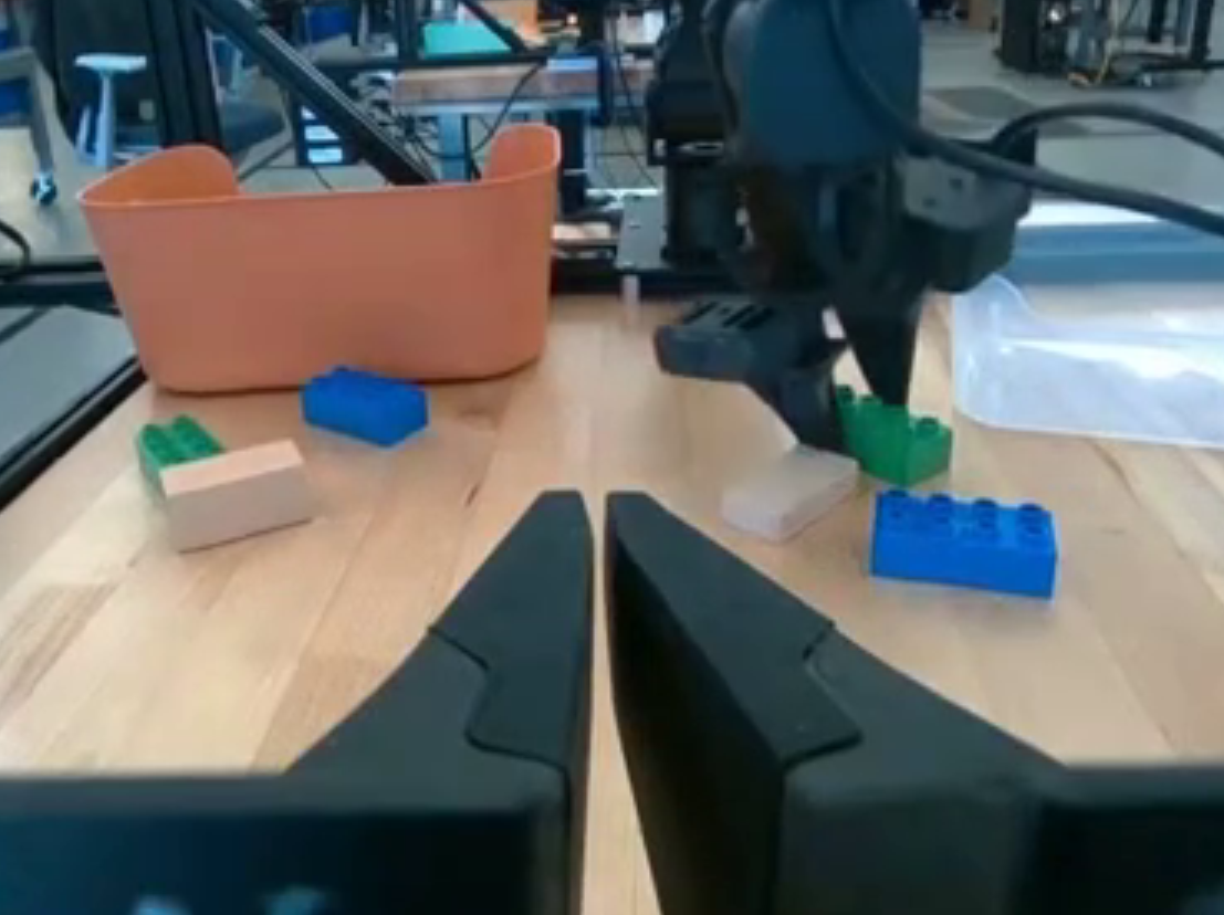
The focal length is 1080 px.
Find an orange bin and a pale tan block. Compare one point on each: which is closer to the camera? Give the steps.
Orange bin: pixel (280, 286), depth ~ 58.1 cm
Pale tan block: pixel (240, 492), depth ~ 46.4 cm
Compare the depths: 46.4 < 58.1
Closer to the camera: pale tan block
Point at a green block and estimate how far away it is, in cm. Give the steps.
Pixel: (897, 445)
Edges: (844, 426), (947, 464)
Size in the image = sqrt((947 - 844)**2 + (464 - 426)**2) = 110 px
Physical size ~ 4.7 cm
Depth = focal length * physical size / size in the image = 1080 * 4.7 / 110 = 46.1 cm
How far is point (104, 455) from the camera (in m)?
0.558
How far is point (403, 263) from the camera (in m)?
0.574
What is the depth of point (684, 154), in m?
0.720
